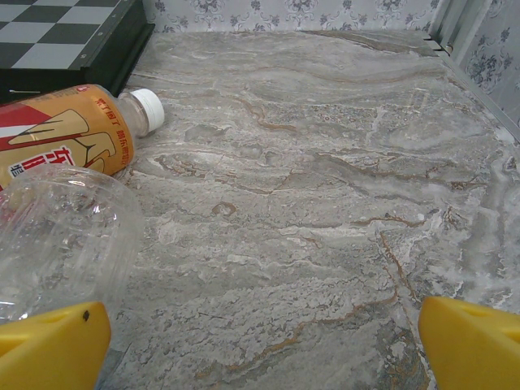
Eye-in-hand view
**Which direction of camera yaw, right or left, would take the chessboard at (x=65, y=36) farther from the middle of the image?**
right

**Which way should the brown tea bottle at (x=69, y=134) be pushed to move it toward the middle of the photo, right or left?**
right

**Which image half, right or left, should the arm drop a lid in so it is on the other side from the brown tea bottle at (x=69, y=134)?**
right

